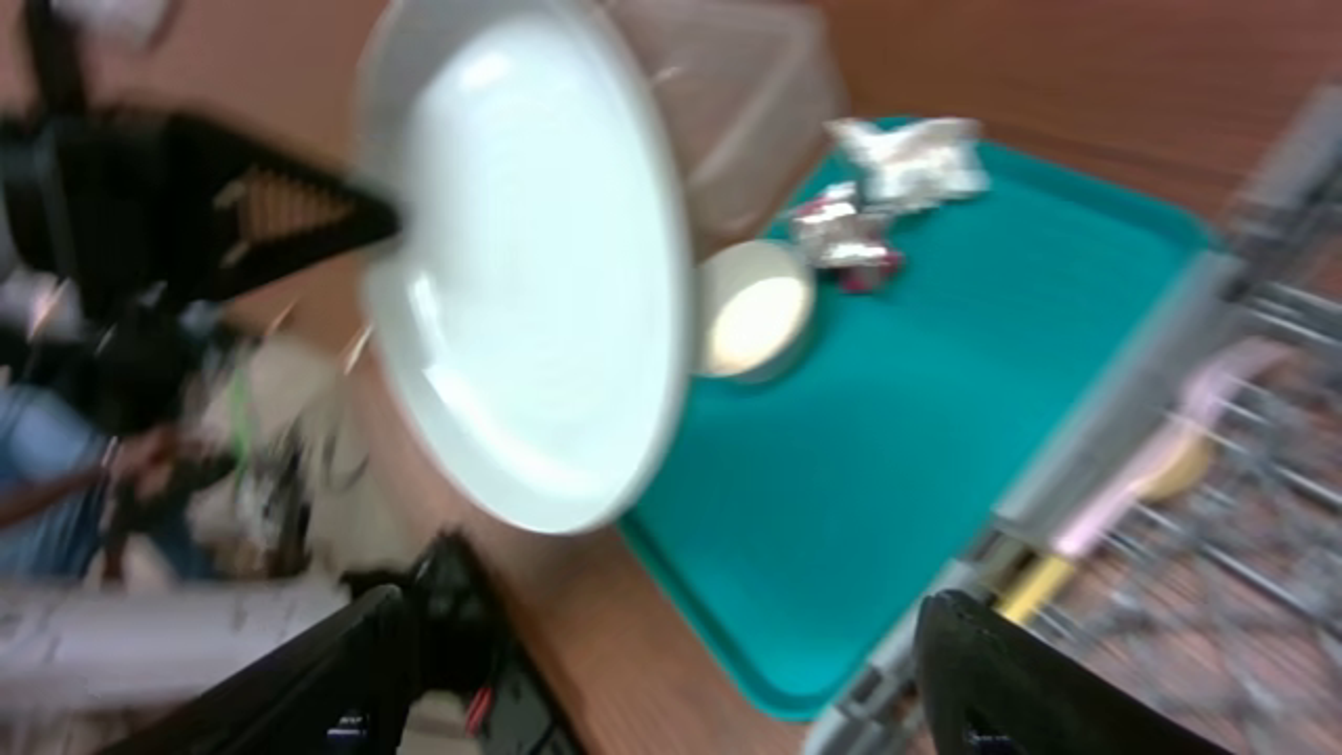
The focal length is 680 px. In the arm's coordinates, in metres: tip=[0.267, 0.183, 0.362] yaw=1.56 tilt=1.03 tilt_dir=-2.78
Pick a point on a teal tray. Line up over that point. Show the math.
Teal tray: at (841, 468)
Going straight down, the gripper lands at: (1016, 713)
Gap right in the image ≈ -0.083 m
Gap up in the image ≈ 0.159 m
Image right, in the arm's axes = (cos(yaw), sin(yaw)) = (cos(1.56), sin(1.56)) = (0.011, 1.000)
Image up, in the arm's axes = (-sin(yaw), cos(yaw)) = (-1.000, 0.011)
Move = gap right · image right + gap up · image up = -0.083 · (0.011, 1.000) + 0.159 · (-1.000, 0.011) = (-0.160, -0.081) m
Goal = tip + move = (0.267, 0.183) + (-0.160, -0.081) = (0.107, 0.102) m
Distance to move = √((-0.160)² + (-0.081)²) = 0.179 m
Lined up already (within 0.02 m)? 0.179 ≥ 0.02, so no
